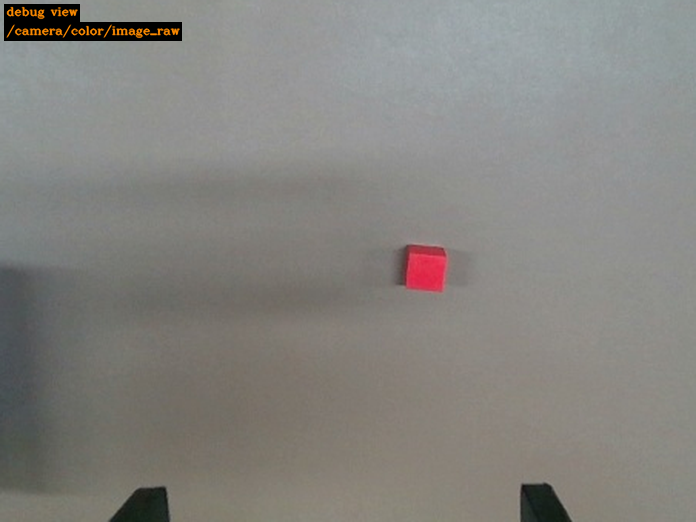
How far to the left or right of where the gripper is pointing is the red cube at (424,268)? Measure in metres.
Right: 0.051m

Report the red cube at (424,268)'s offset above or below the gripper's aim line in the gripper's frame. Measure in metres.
Up: 0.023m

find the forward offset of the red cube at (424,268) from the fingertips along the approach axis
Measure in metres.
About 0.393m

